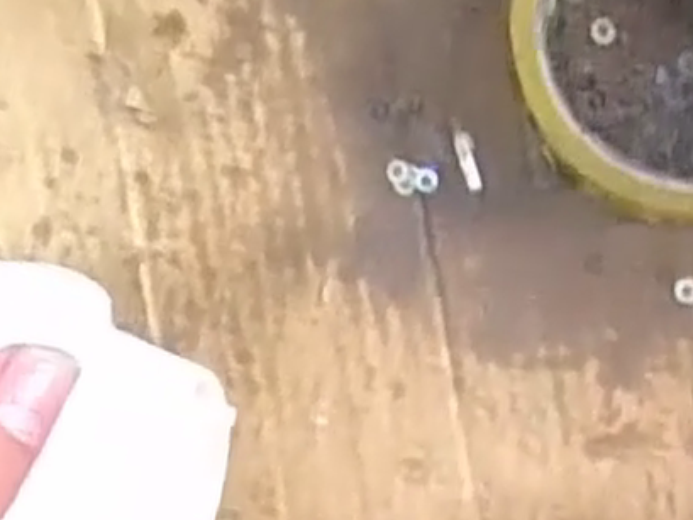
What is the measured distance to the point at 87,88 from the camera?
1.189 ft

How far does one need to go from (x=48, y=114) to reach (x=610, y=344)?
168 mm

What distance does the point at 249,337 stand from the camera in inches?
13.92

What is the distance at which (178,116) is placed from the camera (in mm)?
358

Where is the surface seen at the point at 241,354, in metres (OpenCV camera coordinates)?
(-0.028, 0.026, 0.354)

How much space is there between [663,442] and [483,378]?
0.173ft

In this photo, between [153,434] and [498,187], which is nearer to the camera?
[153,434]

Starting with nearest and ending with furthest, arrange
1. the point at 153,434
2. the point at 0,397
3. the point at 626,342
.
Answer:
the point at 0,397, the point at 153,434, the point at 626,342

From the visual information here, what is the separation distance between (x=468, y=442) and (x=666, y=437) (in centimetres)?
5.5

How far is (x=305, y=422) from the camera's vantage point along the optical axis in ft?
1.158

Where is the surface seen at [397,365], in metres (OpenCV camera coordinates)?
(0.014, 0.029, 0.350)

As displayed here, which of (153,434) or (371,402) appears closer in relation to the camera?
(153,434)

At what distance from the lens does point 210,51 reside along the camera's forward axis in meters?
0.356

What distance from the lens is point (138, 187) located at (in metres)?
0.359

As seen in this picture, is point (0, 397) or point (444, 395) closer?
point (0, 397)

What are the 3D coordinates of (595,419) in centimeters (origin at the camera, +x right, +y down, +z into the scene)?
(6.9, 4.4, 34.1)

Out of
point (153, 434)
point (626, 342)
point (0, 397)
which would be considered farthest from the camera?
point (626, 342)

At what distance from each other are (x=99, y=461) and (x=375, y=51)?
0.134 meters

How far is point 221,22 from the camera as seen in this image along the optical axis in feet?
1.167

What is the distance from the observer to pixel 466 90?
1.144ft

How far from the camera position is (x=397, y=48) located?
350 mm

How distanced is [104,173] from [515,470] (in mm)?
140

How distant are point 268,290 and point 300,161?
0.036m
